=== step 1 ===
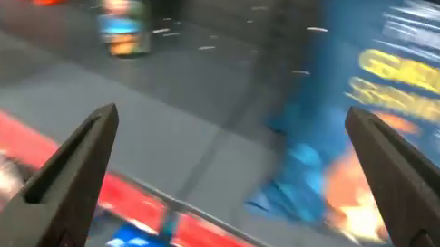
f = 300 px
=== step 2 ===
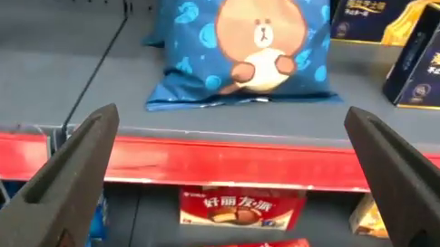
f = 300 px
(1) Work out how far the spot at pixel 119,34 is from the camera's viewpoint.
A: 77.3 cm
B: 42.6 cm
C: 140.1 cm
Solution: B
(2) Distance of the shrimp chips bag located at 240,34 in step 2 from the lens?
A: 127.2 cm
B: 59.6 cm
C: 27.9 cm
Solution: C
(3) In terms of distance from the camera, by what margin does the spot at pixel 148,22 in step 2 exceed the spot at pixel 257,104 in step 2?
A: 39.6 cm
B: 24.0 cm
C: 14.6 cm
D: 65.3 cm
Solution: C
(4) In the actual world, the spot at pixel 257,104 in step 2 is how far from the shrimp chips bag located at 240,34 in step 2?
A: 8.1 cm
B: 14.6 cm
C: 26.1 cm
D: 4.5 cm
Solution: A
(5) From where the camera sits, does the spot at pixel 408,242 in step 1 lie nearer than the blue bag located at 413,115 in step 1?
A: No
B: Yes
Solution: B
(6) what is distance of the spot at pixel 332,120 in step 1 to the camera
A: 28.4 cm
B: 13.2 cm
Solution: A
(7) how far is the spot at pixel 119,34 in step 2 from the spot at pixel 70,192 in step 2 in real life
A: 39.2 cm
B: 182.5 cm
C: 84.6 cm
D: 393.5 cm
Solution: A
